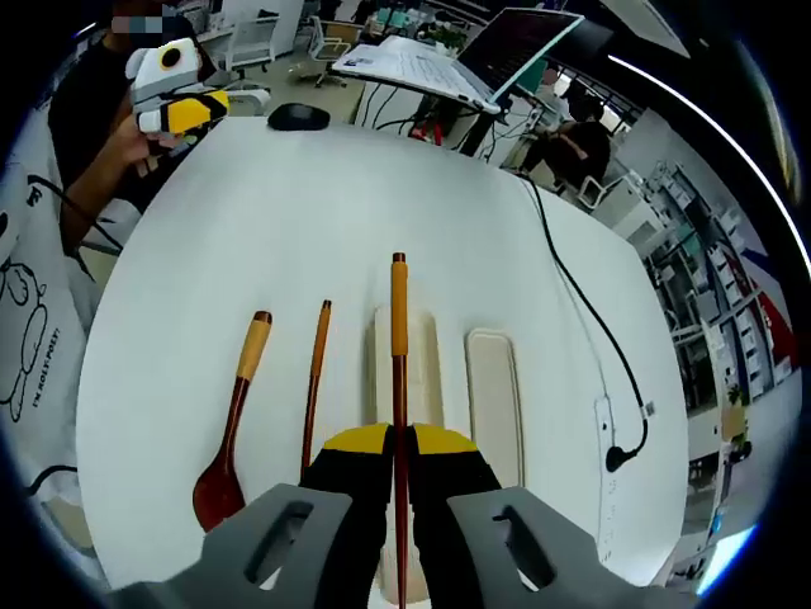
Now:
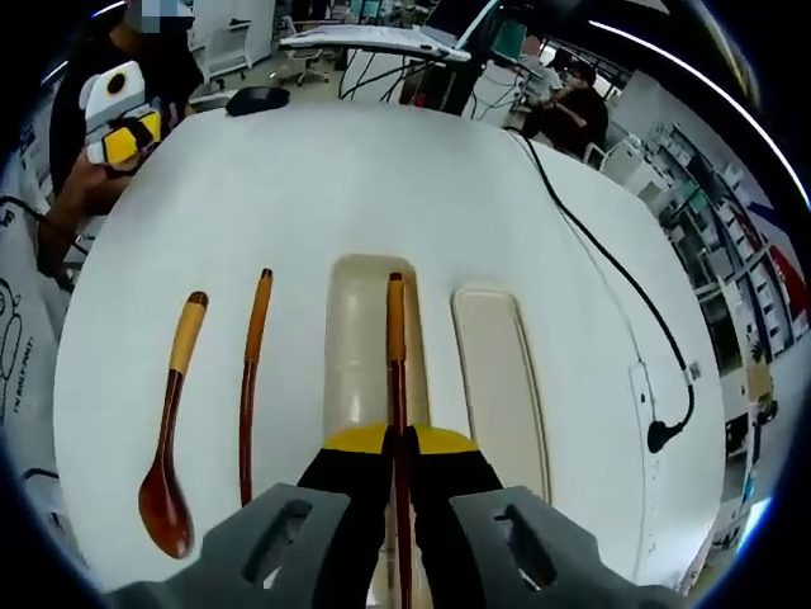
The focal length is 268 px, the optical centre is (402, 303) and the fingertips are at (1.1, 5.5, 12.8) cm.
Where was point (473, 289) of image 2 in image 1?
[480, 332]
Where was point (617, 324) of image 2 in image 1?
[590, 362]
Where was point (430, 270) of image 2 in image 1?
[447, 313]
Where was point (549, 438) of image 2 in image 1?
[526, 458]
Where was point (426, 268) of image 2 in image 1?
[444, 311]
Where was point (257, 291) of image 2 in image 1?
[320, 319]
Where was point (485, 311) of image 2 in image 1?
[489, 351]
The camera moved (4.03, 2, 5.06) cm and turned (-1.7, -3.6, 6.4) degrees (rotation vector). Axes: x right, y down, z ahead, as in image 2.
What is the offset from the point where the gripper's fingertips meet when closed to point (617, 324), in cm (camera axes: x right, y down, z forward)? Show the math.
Same point in image 1: (590, 362)
Lens distortion: too large to triangulate
Estimated depth ≈ 22.4 cm
Right of the camera ≈ 23.7 cm
Down from the camera ≈ 2.2 cm
From the fingertips = (right, down, depth) - fingertips = (23.7, 2.2, 22.4) - (1.1, 5.5, 12.8) = (22.6, -3.3, 9.6) cm
Is that point where the fingertips would close? no
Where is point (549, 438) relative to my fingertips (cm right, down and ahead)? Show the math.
Same point in image 1: (526, 458)
Lens distortion: too large to triangulate
Estimated depth ≈ 14.7 cm
Right of the camera ≈ 10.1 cm
Down from the camera ≈ 9.2 cm
From the fingertips = (right, down, depth) - fingertips = (10.1, 9.2, 14.7) - (1.1, 5.5, 12.8) = (9.0, 3.7, 1.9) cm
Is that point where the fingertips would close? no
